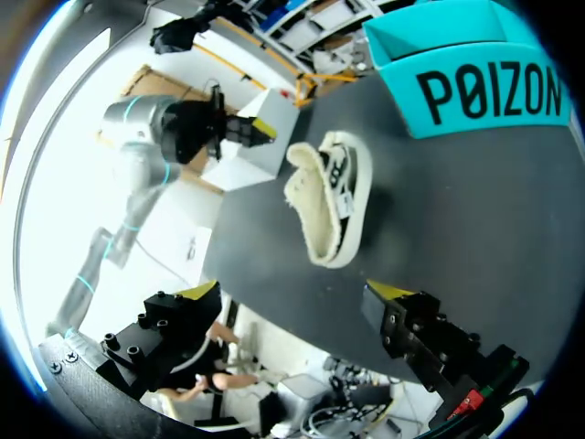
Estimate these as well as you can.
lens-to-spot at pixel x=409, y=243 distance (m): 0.238
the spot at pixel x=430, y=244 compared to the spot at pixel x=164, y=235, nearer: spot at pixel x=430, y=244
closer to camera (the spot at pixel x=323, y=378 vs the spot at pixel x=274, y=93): spot at pixel x=274, y=93
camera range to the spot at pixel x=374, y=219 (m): 0.295
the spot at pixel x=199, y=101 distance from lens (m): 0.234
